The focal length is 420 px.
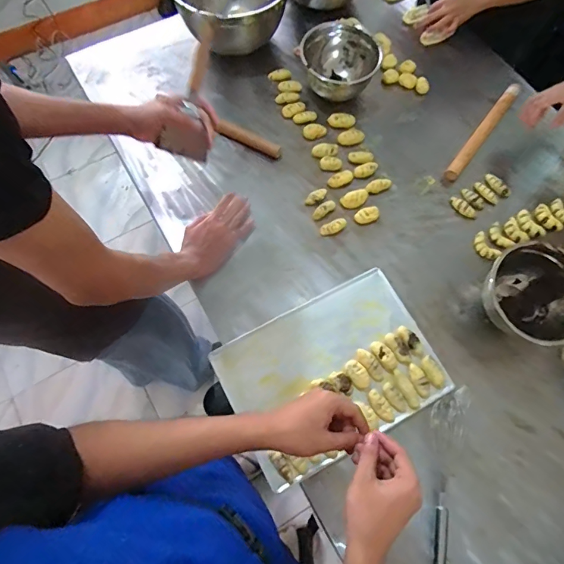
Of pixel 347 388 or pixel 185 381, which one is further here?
pixel 185 381

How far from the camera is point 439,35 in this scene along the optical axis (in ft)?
3.363

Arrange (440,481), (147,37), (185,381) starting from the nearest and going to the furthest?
(440,481), (147,37), (185,381)

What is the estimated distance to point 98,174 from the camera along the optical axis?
1821mm

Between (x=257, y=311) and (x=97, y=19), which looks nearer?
(x=257, y=311)

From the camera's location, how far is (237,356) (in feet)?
2.383

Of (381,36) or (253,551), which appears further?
(381,36)

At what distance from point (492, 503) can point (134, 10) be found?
2.611 m

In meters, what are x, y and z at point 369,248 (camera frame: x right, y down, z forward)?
(0.174, -0.066, 0.834)

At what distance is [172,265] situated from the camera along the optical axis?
0.642 metres

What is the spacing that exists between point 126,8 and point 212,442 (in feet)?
8.014

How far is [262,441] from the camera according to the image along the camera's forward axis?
1.535 feet

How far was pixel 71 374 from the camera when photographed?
1.429 meters

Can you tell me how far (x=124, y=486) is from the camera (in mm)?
403

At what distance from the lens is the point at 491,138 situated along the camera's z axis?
0.943m

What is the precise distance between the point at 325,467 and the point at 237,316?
0.293 meters

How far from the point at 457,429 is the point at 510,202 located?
0.482 metres

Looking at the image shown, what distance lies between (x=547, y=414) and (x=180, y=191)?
2.647 ft

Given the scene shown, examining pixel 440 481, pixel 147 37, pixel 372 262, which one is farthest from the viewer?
pixel 147 37

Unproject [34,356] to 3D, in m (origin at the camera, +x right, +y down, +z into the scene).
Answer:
(-0.882, 0.264, 1.484)

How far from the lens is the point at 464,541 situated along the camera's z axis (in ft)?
2.107

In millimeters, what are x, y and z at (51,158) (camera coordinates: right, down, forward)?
(-955, -512, 1728)

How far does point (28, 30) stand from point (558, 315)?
7.704ft
